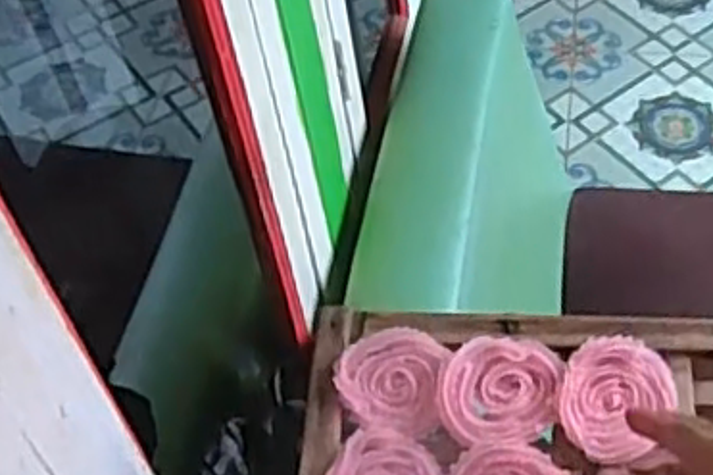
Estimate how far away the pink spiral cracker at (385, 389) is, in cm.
69.1
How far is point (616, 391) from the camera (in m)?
0.683
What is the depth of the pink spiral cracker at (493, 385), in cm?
68.7
